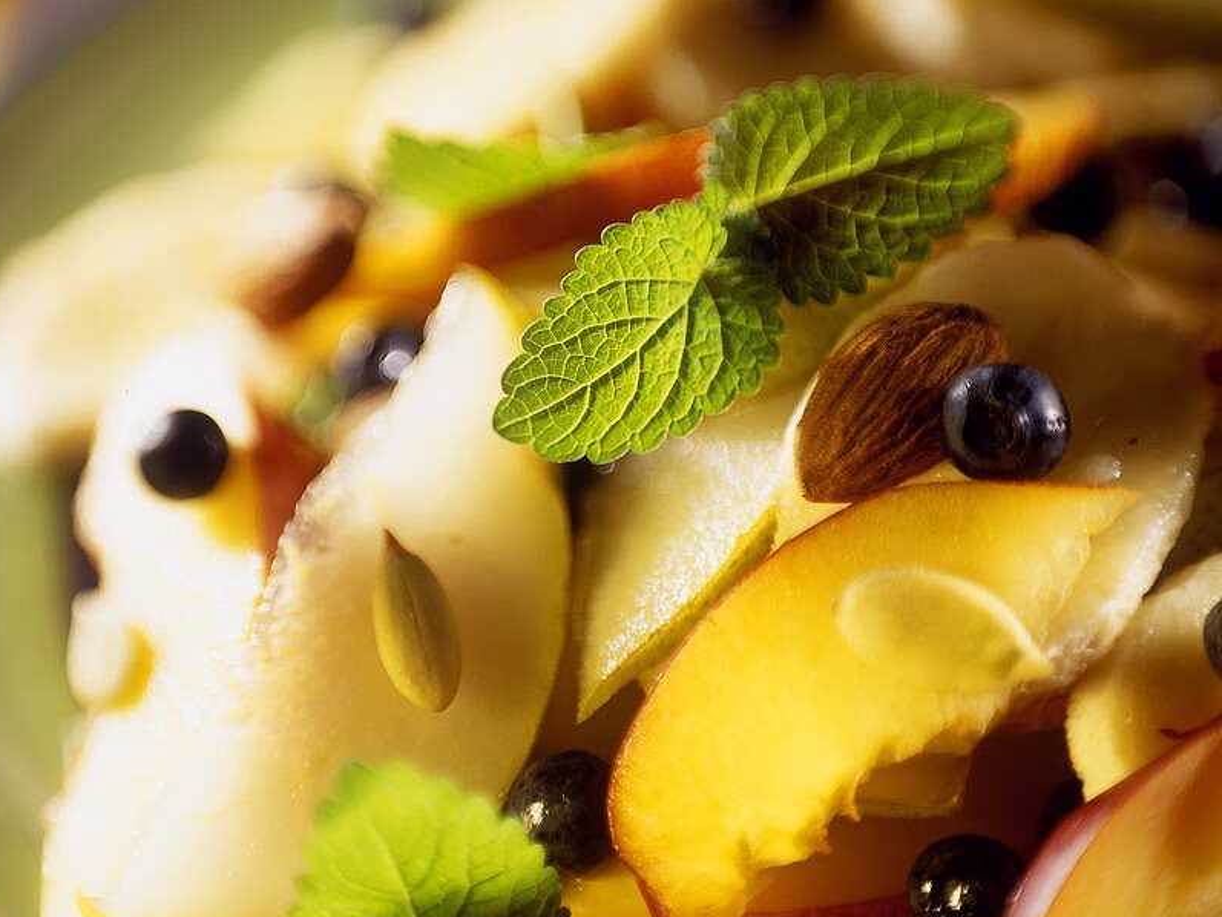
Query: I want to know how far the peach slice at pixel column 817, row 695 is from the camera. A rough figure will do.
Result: 22 cm from the camera.
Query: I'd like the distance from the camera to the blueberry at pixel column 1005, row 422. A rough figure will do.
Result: It's roughly 23 cm from the lens.
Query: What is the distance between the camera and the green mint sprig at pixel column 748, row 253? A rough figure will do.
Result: About 25 cm from the camera.
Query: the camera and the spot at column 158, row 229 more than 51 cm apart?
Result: no
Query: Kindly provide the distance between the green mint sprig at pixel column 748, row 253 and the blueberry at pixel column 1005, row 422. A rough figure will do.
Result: Around 3 cm.
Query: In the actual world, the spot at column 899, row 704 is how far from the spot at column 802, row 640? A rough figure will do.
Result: Just about 1 cm.
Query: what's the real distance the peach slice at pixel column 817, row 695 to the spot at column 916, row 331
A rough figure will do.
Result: About 4 cm.
